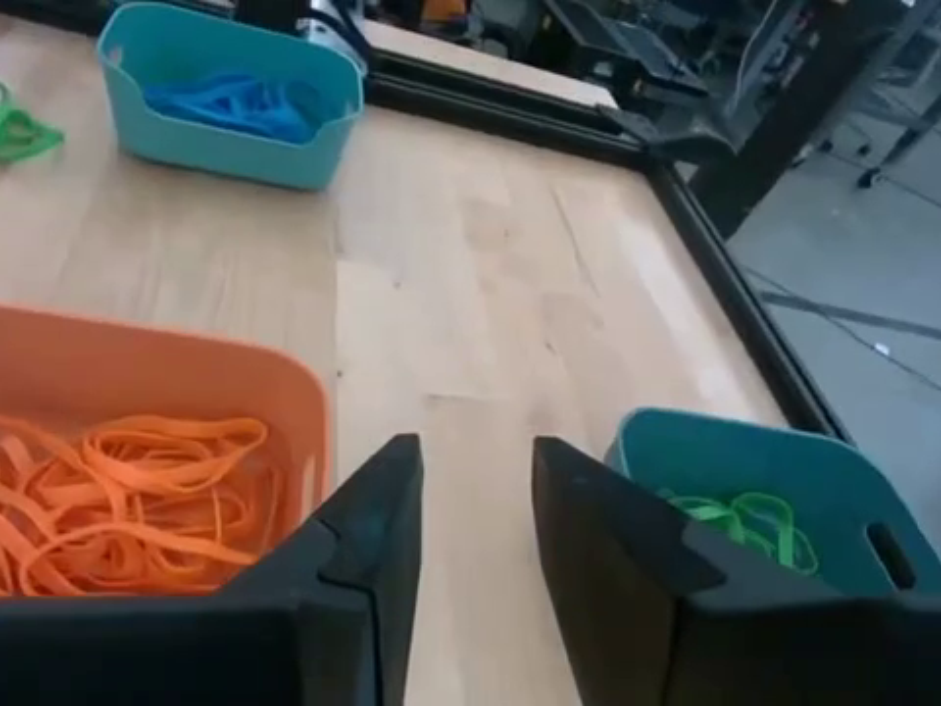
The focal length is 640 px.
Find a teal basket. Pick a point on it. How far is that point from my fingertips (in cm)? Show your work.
Where the fingertips would meet: pixel (481, 465), depth ~ 10.9 cm
Teal basket: pixel (165, 46), depth ~ 41.4 cm
Ahead = object depth - fingertip depth = 41.4 - 10.9 = 30.5 cm
Right of the fingertips ~ -17.7 cm
Down from the fingertips ~ -22.2 cm
Total distance = sqrt(ahead**2 + right**2 + down**2) = sqrt(30.5**2 + (-17.7)**2 + (-22.2)**2) = 41.7 cm
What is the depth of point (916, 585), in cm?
28.2
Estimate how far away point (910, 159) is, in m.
3.929
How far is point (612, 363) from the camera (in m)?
0.399
